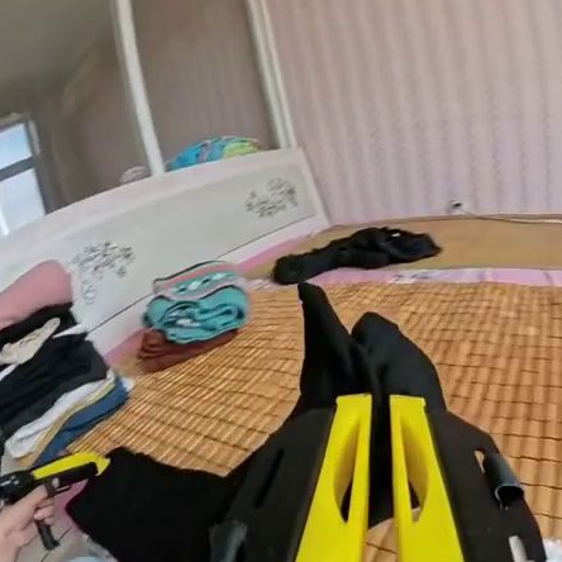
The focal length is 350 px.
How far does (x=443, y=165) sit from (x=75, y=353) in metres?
1.800

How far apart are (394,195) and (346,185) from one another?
30.2 cm

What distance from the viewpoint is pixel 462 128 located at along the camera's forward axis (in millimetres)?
1630

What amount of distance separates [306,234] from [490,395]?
169.2 centimetres

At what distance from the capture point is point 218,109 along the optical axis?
2332 mm

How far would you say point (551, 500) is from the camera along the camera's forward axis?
24.3cm

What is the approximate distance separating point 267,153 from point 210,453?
5.656 ft

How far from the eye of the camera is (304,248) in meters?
1.769

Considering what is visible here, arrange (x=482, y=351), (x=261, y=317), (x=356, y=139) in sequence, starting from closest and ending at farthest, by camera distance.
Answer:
(x=482, y=351) → (x=261, y=317) → (x=356, y=139)

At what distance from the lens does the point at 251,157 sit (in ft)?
6.142

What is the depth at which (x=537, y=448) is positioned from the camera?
316 millimetres

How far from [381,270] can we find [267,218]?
0.888m

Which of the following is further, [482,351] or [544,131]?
[544,131]

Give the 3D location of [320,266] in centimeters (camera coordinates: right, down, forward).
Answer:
(14.1, -5.4, 131.1)

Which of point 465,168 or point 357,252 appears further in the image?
point 465,168

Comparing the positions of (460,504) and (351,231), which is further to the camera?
(351,231)

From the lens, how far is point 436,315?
2.429 feet

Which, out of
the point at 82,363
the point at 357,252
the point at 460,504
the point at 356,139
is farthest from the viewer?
the point at 356,139

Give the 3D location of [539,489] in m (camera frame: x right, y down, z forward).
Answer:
(0.274, 0.211, 0.262)

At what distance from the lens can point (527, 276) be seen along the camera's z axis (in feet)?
2.663

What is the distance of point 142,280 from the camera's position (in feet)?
4.540

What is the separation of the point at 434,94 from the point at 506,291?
1.360 metres

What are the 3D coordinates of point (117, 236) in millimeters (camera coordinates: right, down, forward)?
(-613, -194, 1332)
